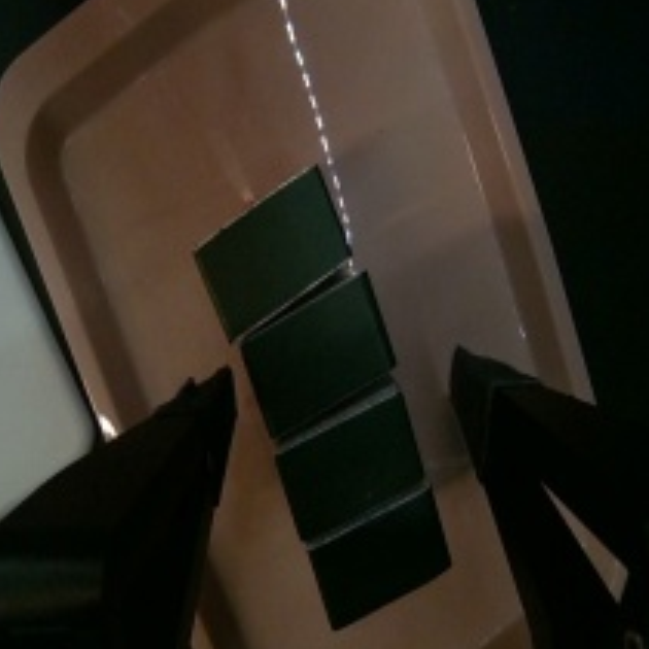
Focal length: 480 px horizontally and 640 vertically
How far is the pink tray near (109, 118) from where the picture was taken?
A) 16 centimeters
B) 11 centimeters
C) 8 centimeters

A)

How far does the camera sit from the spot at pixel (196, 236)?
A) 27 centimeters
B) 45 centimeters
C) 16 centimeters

C)

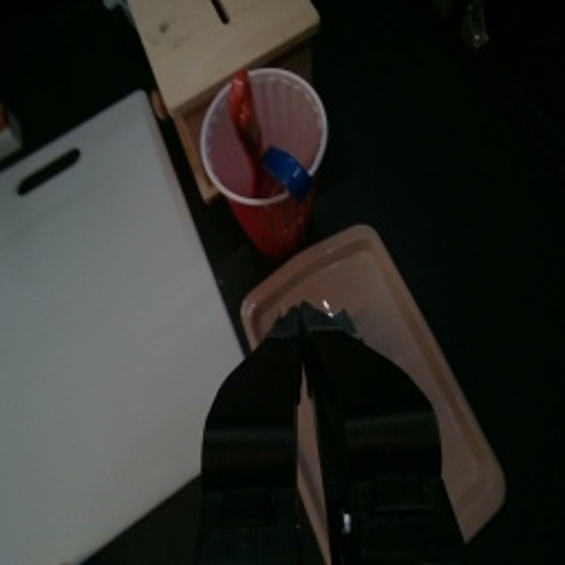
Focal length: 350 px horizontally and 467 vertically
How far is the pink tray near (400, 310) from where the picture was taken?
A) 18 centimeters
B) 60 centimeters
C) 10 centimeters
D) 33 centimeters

D)

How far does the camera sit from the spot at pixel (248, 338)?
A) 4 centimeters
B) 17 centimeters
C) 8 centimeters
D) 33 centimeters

D)

